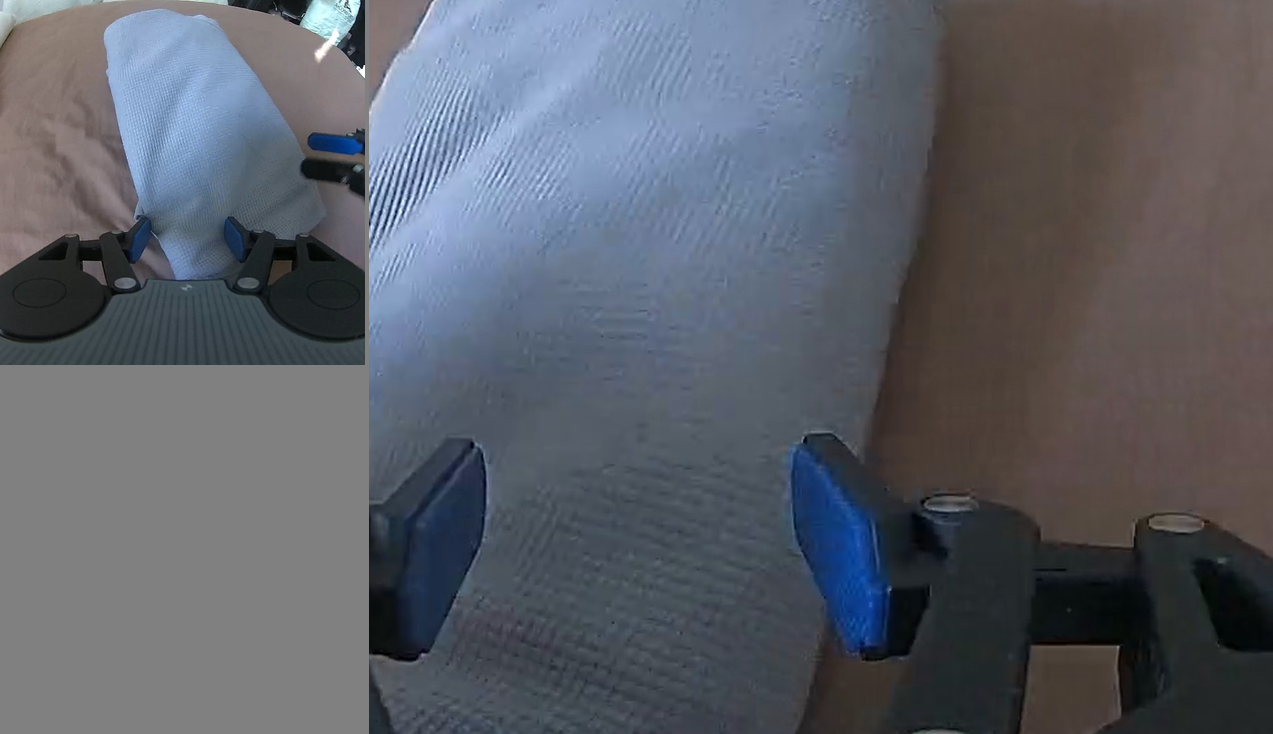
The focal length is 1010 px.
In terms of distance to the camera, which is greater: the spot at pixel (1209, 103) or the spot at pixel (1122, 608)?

the spot at pixel (1209, 103)

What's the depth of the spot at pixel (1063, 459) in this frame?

~25.4cm

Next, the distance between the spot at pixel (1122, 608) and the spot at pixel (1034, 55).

~30.6cm

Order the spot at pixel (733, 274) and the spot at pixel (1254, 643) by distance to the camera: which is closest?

the spot at pixel (1254, 643)

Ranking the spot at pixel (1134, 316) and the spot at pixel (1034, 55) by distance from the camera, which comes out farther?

the spot at pixel (1034, 55)

